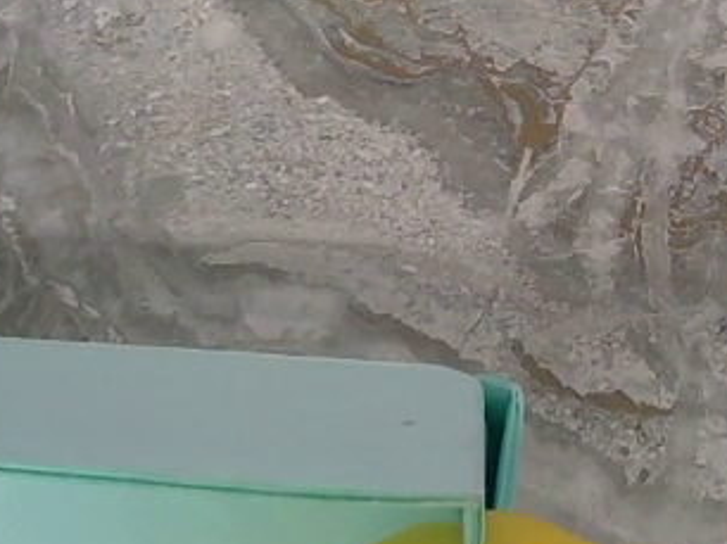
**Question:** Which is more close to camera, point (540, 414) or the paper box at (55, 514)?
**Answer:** The paper box at (55, 514).

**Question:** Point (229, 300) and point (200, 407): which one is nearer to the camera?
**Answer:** Point (200, 407).

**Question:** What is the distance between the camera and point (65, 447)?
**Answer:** 9.5 cm.

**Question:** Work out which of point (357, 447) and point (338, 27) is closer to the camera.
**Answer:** Point (357, 447).

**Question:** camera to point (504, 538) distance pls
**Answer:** 8.7 cm.

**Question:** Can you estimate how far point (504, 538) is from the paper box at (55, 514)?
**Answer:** 4.6 cm.

